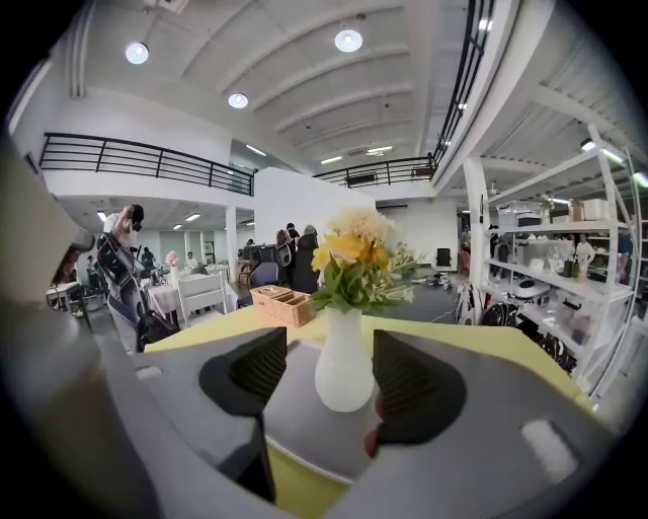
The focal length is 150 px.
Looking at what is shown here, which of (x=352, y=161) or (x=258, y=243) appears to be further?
(x=352, y=161)

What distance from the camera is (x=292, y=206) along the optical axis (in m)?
4.053

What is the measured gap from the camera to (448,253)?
4.404 meters

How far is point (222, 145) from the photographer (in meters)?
3.526

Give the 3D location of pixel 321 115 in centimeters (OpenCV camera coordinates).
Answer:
(-18.7, -496.3, 427.1)

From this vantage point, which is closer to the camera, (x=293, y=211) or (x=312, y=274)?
(x=312, y=274)

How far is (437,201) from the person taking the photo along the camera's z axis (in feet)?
14.336

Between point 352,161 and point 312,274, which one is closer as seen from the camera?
point 312,274

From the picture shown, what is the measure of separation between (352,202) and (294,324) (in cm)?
337.1

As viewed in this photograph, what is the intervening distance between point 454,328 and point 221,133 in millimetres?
6229

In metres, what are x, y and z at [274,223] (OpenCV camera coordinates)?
(-1.514, -0.946, 4.288)

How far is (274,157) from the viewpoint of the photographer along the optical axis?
5130mm

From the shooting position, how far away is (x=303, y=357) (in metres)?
0.375

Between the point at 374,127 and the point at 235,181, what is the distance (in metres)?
5.310

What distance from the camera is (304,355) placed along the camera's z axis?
1.260 feet

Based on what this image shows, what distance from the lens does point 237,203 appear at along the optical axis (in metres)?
4.137

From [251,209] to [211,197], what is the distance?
1.313 metres

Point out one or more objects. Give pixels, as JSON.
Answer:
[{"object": "vase", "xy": [344, 371]}]
